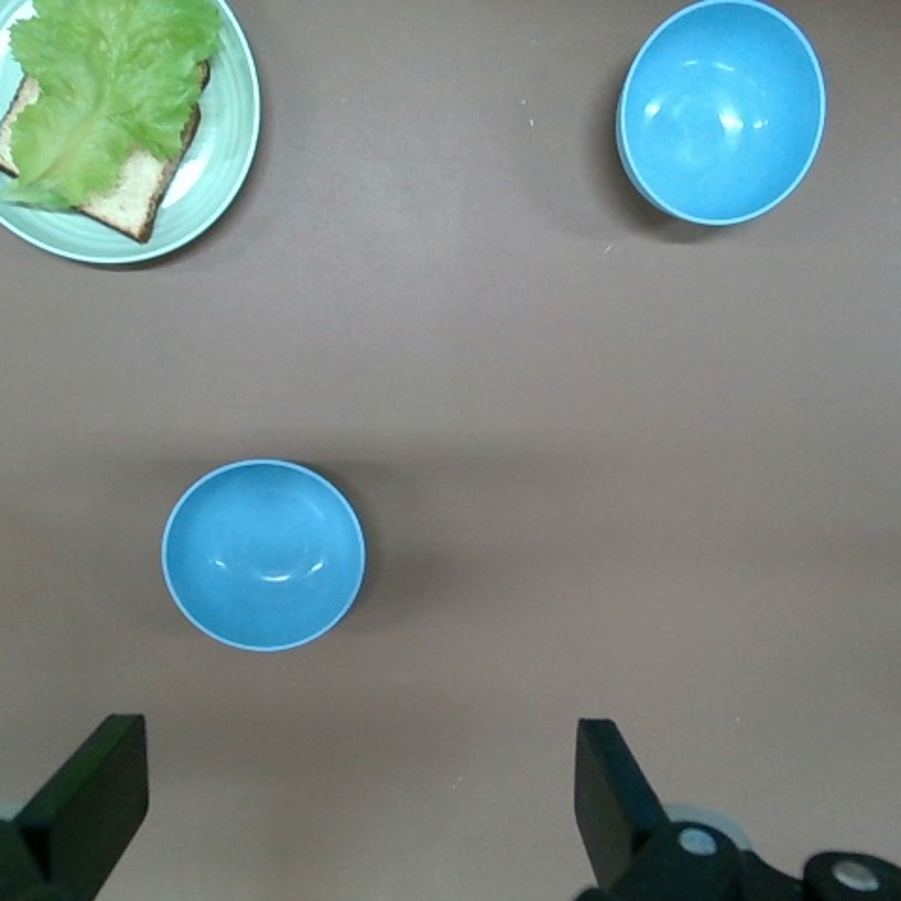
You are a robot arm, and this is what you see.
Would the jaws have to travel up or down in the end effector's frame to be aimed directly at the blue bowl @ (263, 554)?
Down.

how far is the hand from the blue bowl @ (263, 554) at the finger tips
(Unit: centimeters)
Approx. 37.8 cm.

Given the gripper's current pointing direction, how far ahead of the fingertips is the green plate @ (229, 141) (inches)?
Approx. 13.0 in.

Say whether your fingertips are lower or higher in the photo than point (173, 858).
Higher.

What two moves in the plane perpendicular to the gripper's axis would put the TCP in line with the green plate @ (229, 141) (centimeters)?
Left 10.8 cm, then up 24.1 cm.

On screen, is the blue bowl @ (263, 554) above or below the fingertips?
Above.

